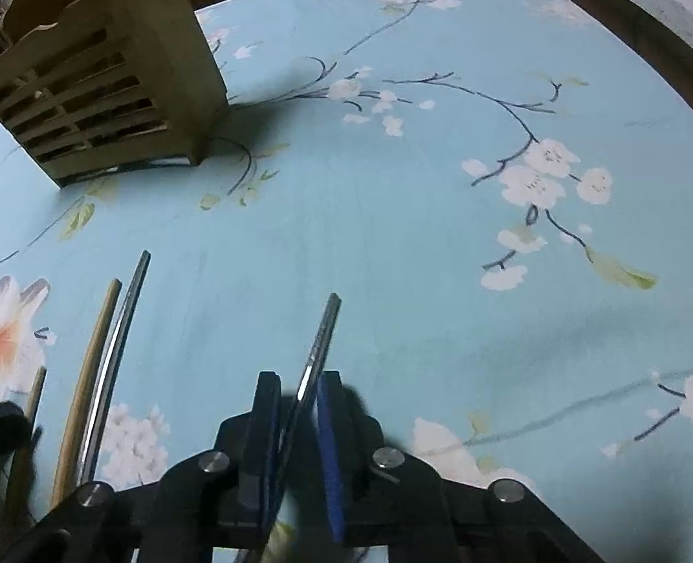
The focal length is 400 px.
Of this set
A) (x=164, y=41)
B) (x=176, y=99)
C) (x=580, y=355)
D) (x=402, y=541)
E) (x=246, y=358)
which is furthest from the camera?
(x=176, y=99)

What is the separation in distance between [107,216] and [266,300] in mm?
131

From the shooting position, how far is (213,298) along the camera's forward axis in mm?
157

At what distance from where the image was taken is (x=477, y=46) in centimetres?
22.6

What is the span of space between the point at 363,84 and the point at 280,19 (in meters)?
0.170

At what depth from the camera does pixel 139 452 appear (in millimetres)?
125

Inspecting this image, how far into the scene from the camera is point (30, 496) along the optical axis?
117 millimetres

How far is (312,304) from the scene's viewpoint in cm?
14.7

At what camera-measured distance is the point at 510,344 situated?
0.124 metres

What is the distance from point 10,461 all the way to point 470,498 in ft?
0.661

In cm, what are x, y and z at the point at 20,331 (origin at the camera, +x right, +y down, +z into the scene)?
(-18.5, 2.9, 17.1)

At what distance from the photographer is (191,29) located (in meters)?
0.184

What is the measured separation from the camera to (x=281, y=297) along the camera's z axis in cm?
15.1

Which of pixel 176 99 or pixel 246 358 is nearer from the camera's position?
pixel 246 358

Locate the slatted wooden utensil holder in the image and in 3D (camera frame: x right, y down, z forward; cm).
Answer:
(112, 90), at (-12.2, -10.4, 16.9)

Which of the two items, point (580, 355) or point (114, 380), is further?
point (114, 380)

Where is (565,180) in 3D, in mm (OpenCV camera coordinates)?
(99, -44, 155)
